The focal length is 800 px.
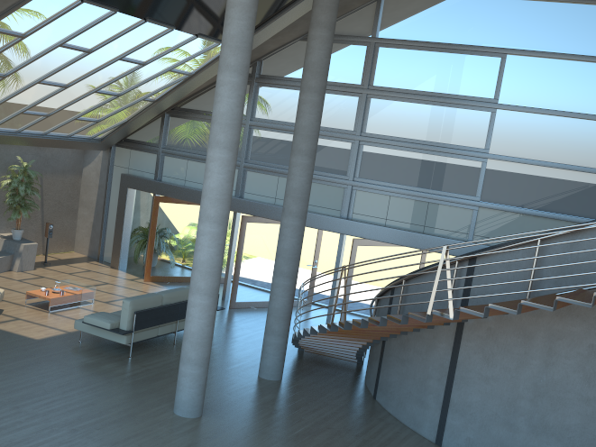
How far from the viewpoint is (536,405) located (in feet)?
31.6

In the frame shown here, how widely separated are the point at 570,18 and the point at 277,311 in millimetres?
7280

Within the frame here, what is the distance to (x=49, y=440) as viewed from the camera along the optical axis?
28.8 feet

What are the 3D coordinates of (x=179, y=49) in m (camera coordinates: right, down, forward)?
(-2.16, -3.18, 14.61)

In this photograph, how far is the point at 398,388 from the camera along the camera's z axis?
1141 cm

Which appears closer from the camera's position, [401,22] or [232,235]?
[401,22]

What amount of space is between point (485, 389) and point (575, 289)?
5.72 ft

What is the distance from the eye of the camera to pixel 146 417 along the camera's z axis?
992cm

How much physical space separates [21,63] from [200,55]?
11.8 ft

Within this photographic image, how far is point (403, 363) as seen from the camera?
11.3 m

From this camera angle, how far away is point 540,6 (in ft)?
47.1

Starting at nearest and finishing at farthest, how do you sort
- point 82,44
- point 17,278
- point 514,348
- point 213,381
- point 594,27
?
point 514,348, point 213,381, point 82,44, point 594,27, point 17,278

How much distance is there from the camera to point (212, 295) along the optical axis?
394 inches

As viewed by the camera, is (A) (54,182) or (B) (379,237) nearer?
(B) (379,237)

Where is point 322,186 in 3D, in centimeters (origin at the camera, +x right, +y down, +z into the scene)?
(48, -74, 1610)

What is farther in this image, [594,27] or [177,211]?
[177,211]

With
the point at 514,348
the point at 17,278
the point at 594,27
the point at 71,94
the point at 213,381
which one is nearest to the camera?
the point at 514,348

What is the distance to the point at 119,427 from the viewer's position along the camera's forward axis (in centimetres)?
946

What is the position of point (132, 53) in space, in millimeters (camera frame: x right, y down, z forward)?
(-2930, -2997, 14085)

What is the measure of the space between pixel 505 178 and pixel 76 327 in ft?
26.2

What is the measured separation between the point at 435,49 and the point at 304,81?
165 inches

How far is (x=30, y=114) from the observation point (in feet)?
50.5

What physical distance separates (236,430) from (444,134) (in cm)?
747
